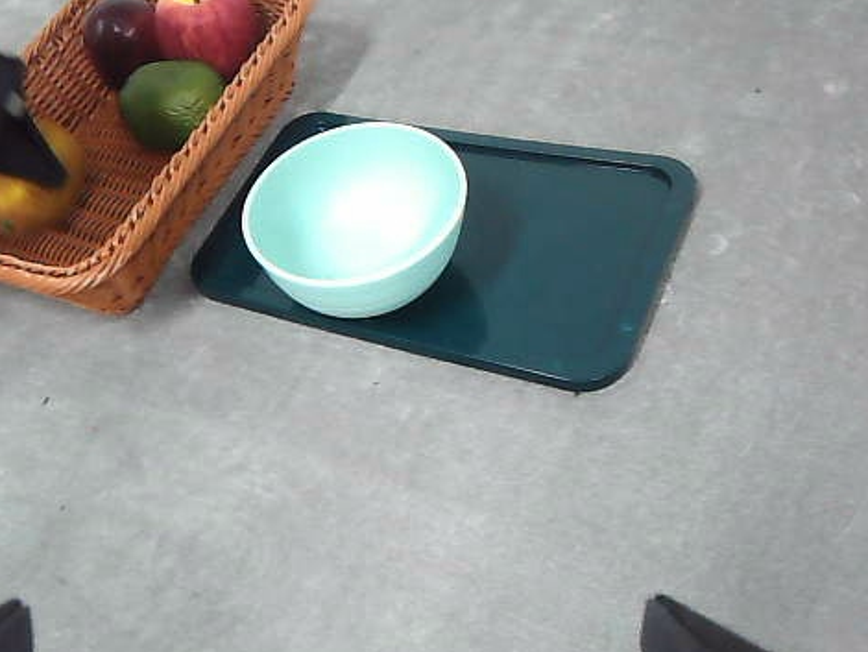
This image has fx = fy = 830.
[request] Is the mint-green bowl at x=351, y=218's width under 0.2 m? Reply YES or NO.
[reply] YES.
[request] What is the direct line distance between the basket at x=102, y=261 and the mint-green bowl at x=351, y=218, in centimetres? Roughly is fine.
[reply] Straight line: 14 cm.
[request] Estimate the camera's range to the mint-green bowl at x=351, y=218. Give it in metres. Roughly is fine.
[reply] It's 0.49 m away.
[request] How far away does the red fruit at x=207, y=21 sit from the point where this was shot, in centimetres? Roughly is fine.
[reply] I'd say 54 cm.
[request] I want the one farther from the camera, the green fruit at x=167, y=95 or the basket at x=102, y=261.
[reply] The green fruit, it's more distant.
